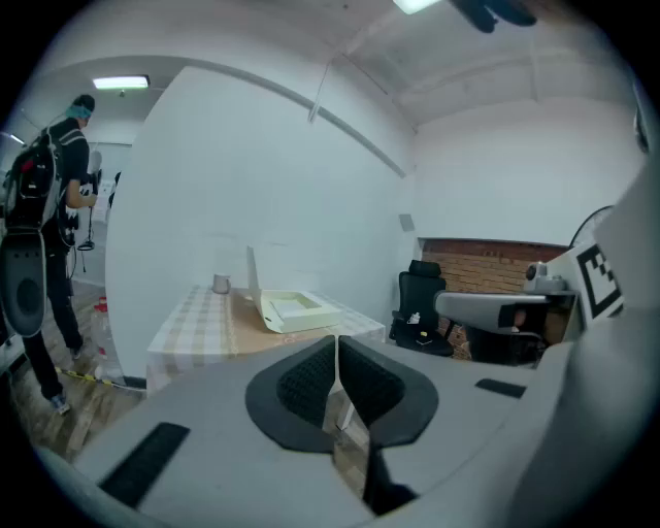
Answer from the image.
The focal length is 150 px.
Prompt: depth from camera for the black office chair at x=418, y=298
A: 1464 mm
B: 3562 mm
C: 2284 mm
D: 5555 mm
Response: A

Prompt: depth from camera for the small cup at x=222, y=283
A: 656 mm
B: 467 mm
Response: A

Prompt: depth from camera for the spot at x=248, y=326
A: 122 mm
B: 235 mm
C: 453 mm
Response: C

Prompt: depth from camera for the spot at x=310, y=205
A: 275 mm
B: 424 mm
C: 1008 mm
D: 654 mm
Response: C

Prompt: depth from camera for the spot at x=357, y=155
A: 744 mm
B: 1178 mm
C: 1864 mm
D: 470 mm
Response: B

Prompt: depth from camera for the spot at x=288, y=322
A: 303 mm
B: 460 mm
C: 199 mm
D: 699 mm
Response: B

